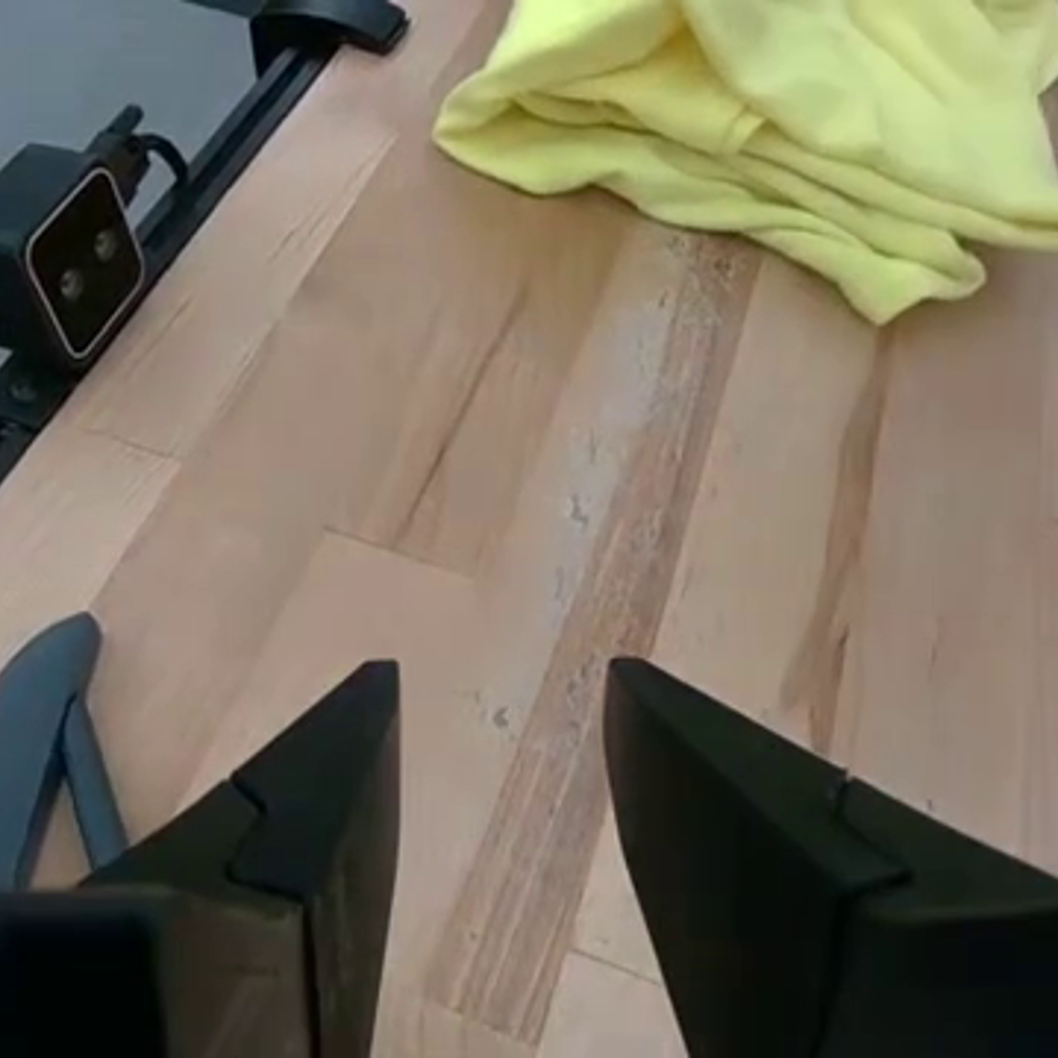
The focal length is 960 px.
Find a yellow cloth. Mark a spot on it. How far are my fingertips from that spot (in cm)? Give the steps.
Where the fingertips would meet: pixel (497, 698), depth ≈ 10.9 cm
Yellow cloth: pixel (789, 119), depth ≈ 31.7 cm
Ahead = object depth − fingertip depth = 31.7 − 10.9 = 20.8 cm
Right of the fingertips ≈ 11.8 cm
Down from the fingertips ≈ -15.8 cm
Total distance = √(ahead² + right² + down²) = √(20.8² + 11.8² + (-15.8)²) = 28.7 cm
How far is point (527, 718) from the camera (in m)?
0.24
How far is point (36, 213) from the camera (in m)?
0.26
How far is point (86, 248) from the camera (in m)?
0.27
